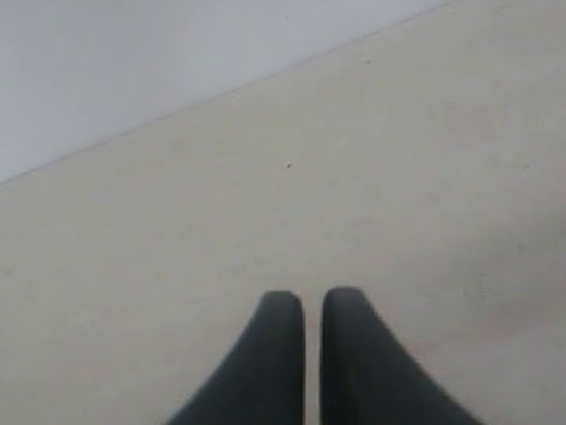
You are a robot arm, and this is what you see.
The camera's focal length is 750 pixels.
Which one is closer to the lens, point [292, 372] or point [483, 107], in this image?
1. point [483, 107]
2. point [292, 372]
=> 2
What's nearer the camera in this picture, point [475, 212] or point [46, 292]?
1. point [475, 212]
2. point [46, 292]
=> 1
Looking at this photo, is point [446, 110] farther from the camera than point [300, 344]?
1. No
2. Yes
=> 2
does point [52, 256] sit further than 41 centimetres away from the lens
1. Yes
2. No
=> 1
